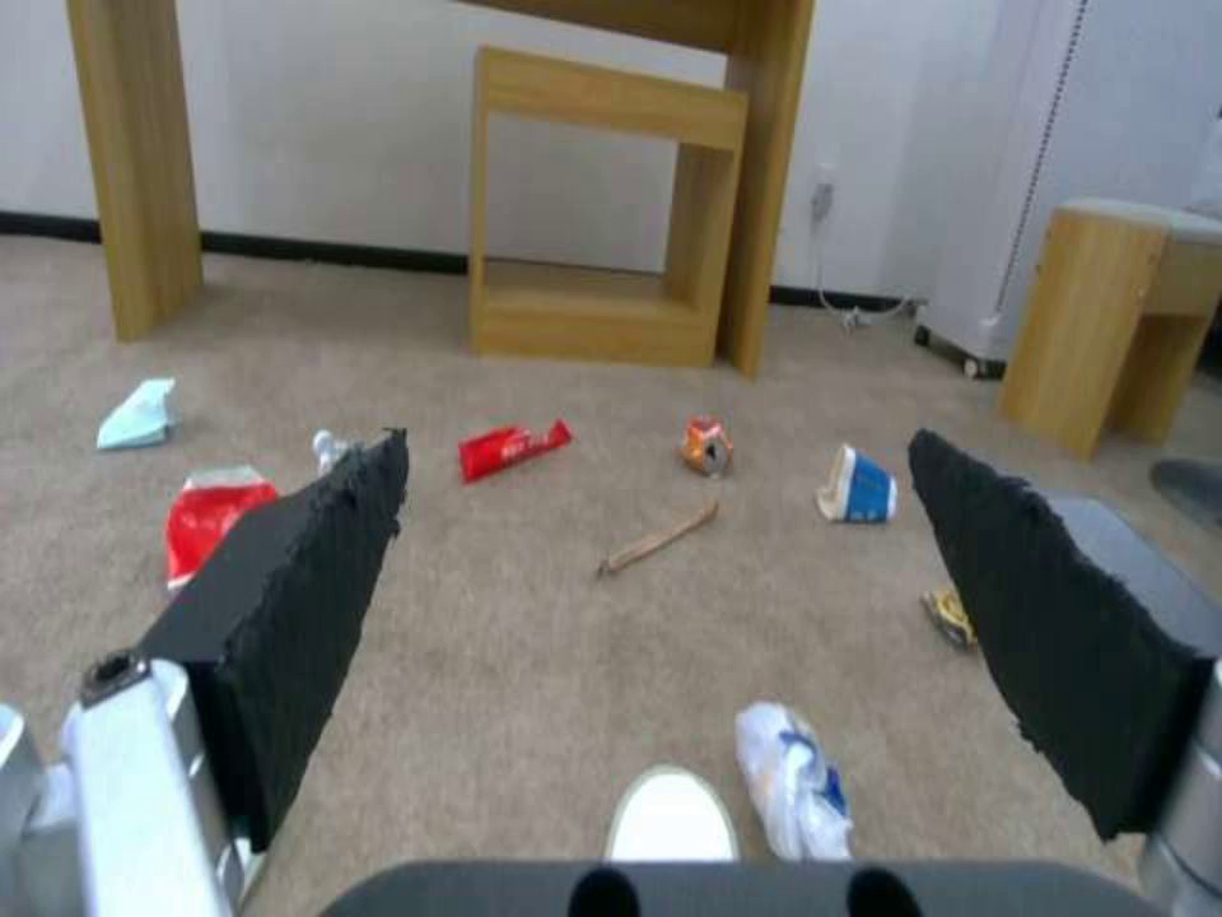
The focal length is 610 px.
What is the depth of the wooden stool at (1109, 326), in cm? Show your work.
Real span ≈ 41.6 cm
Opposite edges: (1027, 303), (1200, 353)
Span in the image = sqrt((1200 - 1027)^2 + (353 - 303)^2) = 180 px
Distance from the camera = focal length * real span / span in the image = 610 * 41.6 / 180 = 141.0 cm
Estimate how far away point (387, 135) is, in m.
1.75
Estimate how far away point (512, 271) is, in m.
1.59
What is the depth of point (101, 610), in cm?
63.6
